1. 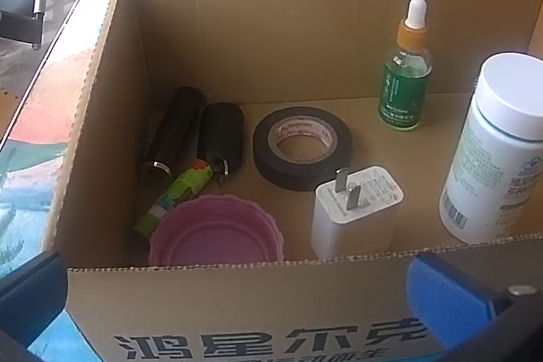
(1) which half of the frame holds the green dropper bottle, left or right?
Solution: Right
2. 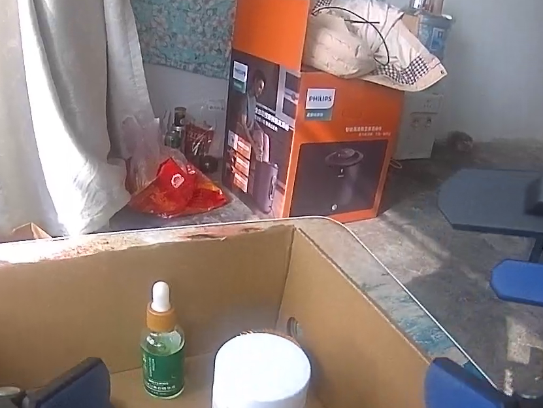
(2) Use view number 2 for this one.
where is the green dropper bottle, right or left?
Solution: Left
